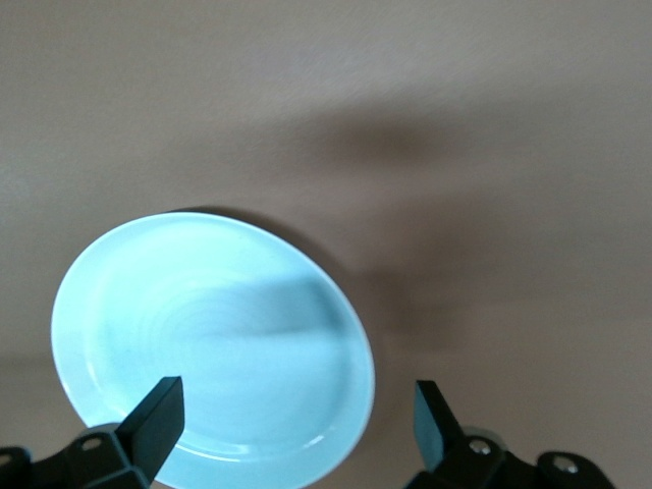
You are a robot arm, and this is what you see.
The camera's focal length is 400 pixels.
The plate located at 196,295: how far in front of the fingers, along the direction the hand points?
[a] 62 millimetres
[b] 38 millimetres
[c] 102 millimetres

[a] 62 millimetres

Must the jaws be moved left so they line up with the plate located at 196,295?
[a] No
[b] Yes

[b] Yes

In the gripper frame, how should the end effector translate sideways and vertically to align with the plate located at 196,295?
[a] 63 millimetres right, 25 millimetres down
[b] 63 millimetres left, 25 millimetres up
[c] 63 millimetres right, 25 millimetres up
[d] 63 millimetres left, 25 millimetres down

[b] 63 millimetres left, 25 millimetres up

